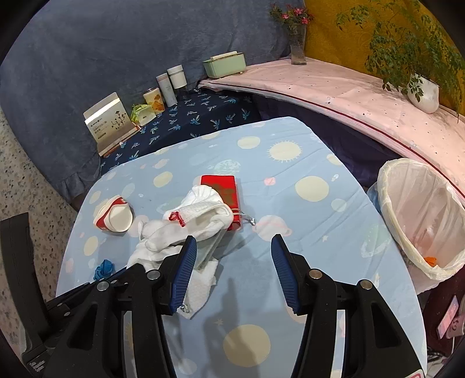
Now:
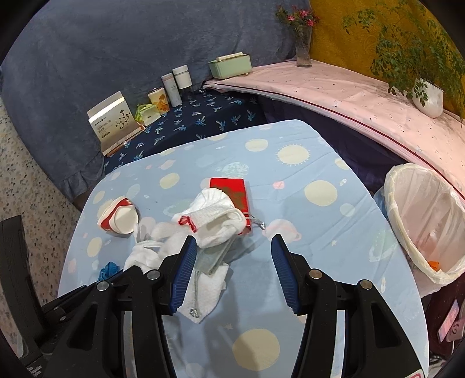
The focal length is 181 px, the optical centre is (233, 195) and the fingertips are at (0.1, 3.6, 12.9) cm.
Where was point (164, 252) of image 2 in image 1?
[157, 250]
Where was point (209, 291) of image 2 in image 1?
[200, 286]
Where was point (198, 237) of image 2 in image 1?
[186, 233]
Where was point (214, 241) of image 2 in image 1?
[201, 235]
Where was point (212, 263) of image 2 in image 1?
[201, 258]
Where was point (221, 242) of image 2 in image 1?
[208, 237]
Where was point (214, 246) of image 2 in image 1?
[202, 241]
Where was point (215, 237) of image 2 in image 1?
[202, 231]
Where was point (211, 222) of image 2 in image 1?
[199, 217]
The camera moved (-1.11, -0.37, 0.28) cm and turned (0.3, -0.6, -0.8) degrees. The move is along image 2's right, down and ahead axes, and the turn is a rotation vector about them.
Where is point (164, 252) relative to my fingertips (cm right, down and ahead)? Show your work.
Match in image 1: (157, 250)
Lens distortion: too large to triangulate
Depth: about 18.4 cm
Right of the camera: about -7.7 cm
Down from the camera: about 6.4 cm
From the fingertips = (right, down, depth) - fingertips = (-7.7, 6.4, 18.4) - (0.1, 3.6, 12.9) = (-7.8, 2.8, 5.5) cm
Is that point where the fingertips would close? no
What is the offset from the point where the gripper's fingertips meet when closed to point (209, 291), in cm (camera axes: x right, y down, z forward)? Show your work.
Match in image 1: (200, 286)
Lens distortion: too large to triangulate
Depth: about 18.4 cm
Right of the camera: about -2.7 cm
Down from the camera: about 10.9 cm
From the fingertips = (right, down, depth) - fingertips = (-2.7, 10.9, 18.4) - (0.1, 3.6, 12.9) = (-2.8, 7.3, 5.5) cm
Is that point where the fingertips would close? no
